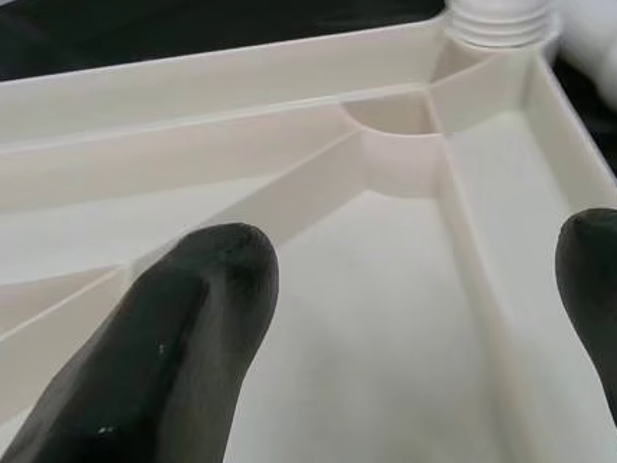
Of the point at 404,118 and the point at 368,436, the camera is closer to the point at 368,436.
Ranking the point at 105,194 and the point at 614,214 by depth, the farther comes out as the point at 105,194.
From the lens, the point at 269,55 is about 26 cm away.
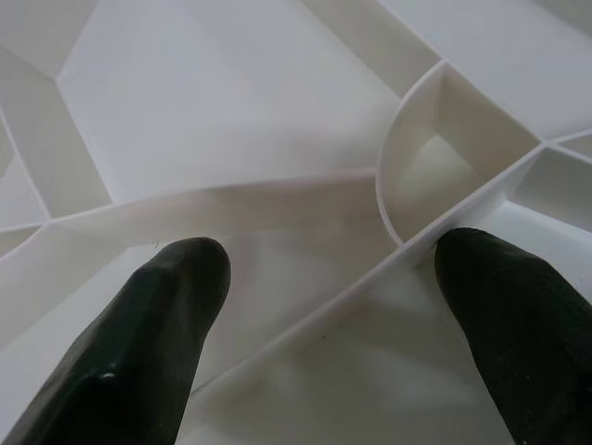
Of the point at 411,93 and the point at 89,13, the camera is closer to the point at 411,93.
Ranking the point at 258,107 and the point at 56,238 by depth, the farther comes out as the point at 258,107.
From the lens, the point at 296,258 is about 12 cm away.
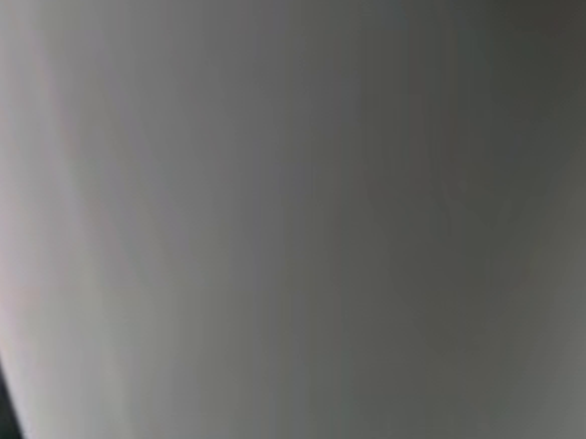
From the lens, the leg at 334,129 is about 4 cm away.
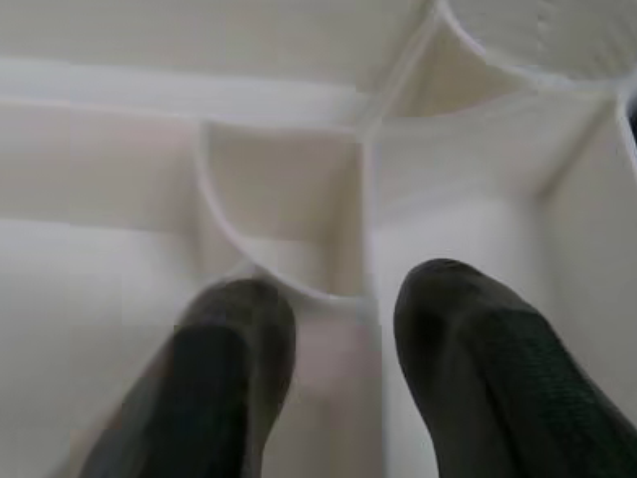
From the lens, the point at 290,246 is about 15 cm away.
